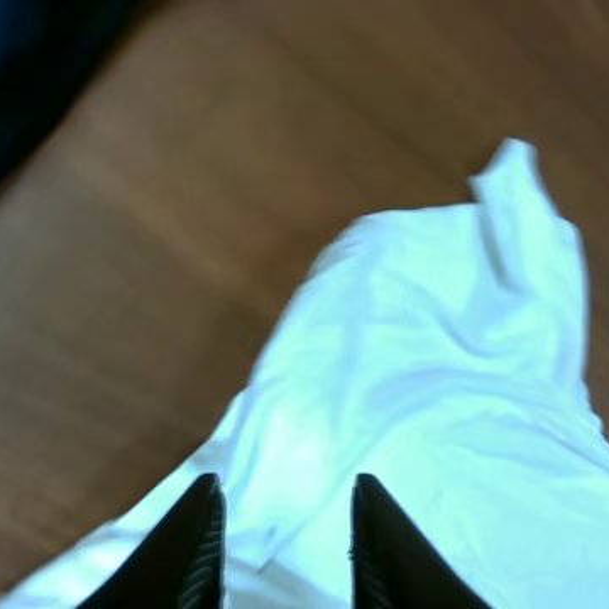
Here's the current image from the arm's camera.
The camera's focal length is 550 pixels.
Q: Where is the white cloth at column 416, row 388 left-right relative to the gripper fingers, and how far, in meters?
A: right by 0.070
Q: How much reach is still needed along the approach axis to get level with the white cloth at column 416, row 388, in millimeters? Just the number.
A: 184
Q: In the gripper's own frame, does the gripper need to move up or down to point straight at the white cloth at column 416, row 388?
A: down
